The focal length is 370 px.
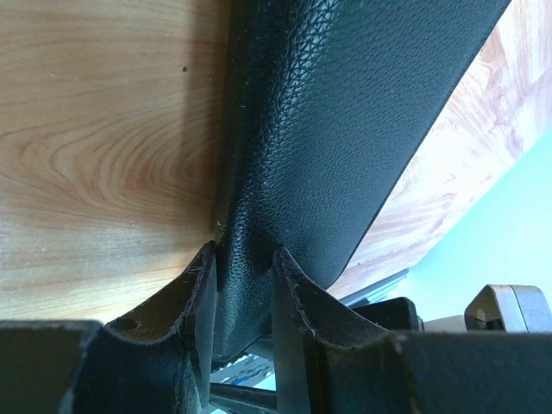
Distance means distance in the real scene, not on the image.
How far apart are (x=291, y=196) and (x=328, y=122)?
0.028m

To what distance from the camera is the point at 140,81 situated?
0.085m

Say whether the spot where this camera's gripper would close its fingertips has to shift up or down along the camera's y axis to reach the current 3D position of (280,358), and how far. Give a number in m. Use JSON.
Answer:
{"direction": "down", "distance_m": 0.025}

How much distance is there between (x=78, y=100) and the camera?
0.078 metres

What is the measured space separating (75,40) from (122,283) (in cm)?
9.2

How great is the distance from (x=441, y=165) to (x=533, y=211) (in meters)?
0.436

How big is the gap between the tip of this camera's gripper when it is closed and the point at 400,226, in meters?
0.280

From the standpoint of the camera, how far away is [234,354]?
19.7 cm

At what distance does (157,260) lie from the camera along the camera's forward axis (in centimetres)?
14.0

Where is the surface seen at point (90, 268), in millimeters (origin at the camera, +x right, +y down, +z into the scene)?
(-61, 20, 118)

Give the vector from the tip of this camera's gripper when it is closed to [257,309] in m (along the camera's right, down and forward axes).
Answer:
(0.004, 0.029, 0.024)

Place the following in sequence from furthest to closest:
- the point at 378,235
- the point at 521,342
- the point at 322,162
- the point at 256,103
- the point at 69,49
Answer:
the point at 378,235, the point at 322,162, the point at 256,103, the point at 69,49, the point at 521,342

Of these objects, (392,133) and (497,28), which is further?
(497,28)

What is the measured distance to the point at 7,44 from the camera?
0.062m

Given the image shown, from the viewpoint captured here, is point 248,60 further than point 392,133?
No

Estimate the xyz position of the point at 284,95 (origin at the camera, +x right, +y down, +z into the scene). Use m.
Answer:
(0.002, -0.029, 0.096)

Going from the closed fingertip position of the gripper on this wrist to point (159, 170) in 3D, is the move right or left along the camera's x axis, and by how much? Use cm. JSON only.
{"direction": "left", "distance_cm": 2.2}

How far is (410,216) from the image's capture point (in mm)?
394

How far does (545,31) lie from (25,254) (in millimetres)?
325

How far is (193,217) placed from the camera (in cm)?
13.8

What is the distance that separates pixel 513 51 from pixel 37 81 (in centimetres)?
27.5

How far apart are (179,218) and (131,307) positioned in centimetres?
5.0

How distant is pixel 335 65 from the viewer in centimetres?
10.0

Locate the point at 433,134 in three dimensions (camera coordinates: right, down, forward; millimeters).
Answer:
(104, -48, 255)

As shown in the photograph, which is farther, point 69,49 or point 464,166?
point 464,166

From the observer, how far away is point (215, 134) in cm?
11.5

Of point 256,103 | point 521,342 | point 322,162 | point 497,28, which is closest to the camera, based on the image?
point 521,342
